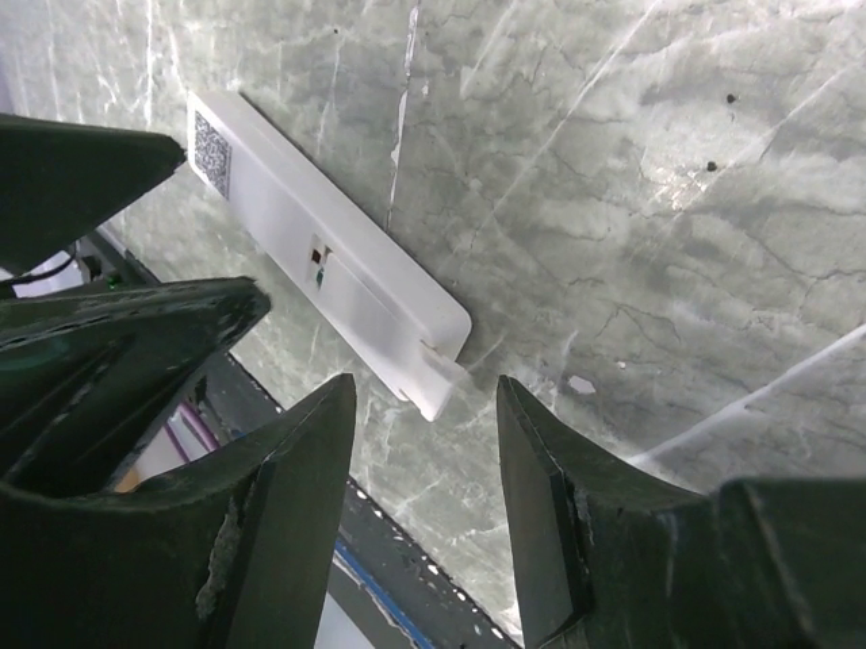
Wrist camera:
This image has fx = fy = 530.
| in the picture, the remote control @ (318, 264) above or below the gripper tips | above |
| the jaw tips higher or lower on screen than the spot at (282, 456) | higher |
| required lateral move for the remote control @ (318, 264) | left |
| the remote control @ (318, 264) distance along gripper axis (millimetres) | 53 |
